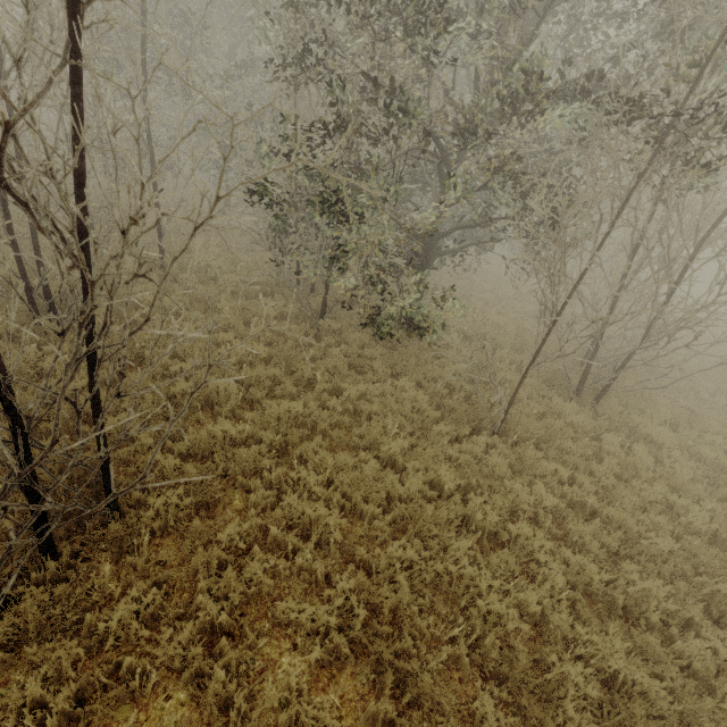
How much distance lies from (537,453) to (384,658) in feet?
17.2

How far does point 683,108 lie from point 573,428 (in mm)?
6383

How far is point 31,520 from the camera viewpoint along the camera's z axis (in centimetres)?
336

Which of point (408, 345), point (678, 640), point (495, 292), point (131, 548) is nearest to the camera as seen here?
point (131, 548)

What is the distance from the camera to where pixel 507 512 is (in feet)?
20.8

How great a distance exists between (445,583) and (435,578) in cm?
23

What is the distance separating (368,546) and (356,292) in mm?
9481

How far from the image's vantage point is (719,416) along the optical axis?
37.5ft

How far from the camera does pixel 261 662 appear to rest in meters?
3.70

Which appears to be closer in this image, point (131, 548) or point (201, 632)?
point (201, 632)

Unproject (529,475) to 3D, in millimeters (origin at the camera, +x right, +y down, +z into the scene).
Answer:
(3228, 2170, 7051)

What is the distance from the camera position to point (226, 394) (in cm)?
739

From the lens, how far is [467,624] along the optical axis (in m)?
4.44

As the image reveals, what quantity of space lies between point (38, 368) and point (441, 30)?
8518mm

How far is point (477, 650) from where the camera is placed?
4109 mm

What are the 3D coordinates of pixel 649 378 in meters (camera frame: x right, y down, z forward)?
(7.38, 0.40, 9.39)

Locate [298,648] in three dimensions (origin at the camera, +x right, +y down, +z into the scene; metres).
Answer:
(-0.73, 3.16, 4.04)

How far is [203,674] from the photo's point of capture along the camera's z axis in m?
3.56

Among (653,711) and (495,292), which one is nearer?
(653,711)

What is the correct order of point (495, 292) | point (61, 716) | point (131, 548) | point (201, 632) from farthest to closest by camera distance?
point (495, 292) → point (131, 548) → point (201, 632) → point (61, 716)

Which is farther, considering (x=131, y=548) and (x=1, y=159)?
(x=131, y=548)

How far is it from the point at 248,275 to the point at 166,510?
901 cm

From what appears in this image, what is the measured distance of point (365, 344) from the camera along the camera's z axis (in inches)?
404
